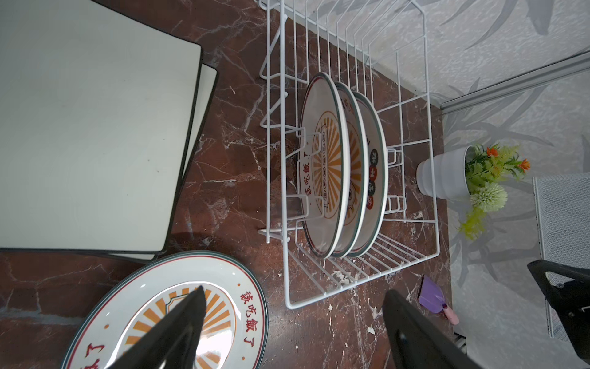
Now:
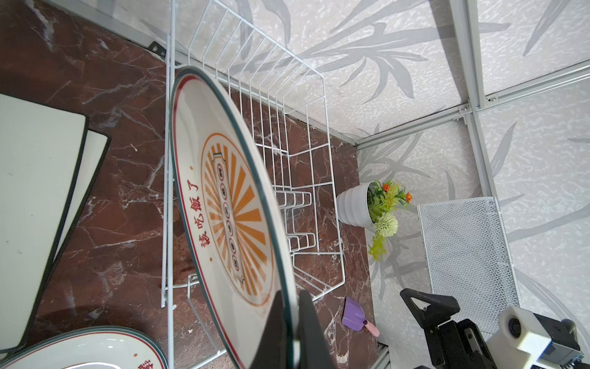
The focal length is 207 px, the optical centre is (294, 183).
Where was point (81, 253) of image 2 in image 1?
[195, 185]
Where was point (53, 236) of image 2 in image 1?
[181, 160]
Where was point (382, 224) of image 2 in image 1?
[485, 196]
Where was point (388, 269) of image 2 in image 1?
[474, 254]
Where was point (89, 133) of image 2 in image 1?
[203, 66]
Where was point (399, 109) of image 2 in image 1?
[517, 54]
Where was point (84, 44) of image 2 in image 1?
out of view
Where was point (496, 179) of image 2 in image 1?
out of view
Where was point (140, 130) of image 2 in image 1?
[237, 72]
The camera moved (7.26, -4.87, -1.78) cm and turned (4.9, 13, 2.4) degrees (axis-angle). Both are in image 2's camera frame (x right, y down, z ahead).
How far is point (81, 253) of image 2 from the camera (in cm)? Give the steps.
Same point in image 1: (195, 185)
Lens distortion: small
With the camera's turn undone = (195, 185) rotated by (-4.9, -13, -2.4) degrees = (129, 210)
Shift in x = 129 - 81 = 48 px
Pixels from centre = 129 - 294 = -165 px
Depth = (focal length * move right - pixels from centre * move ahead) / shift = (207 * 7.26 - (-165) * (-1.78)) / 48 = (1502.82 - 293.7) / 48 = 1209.12 / 48 = 25.2 cm
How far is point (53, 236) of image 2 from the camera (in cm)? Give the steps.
Same point in image 1: (181, 160)
Lens distortion: small
With the camera's turn undone = (181, 160) rotated by (-4.9, -13, -2.4) degrees = (110, 182)
Shift in x = 110 - 53 = 57 px
Pixels from centre = 110 - 294 = -184 px
Depth = (focal length * move right - pixels from centre * move ahead) / shift = (207 * 7.26 - (-184) * (-1.78)) / 57 = (1502.82 - 327.52) / 57 = 1175.3 / 57 = 20.6 cm
